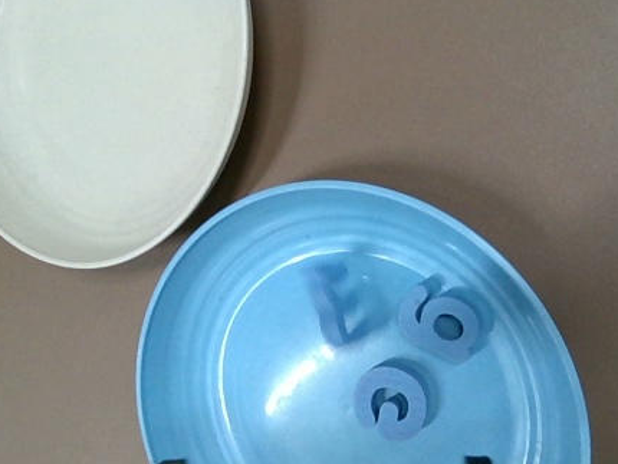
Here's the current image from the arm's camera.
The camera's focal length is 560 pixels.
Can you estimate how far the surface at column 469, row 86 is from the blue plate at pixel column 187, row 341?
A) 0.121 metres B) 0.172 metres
B)

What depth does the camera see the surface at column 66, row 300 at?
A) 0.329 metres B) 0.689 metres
A)

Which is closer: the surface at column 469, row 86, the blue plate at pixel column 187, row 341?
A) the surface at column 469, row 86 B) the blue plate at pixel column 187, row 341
A)

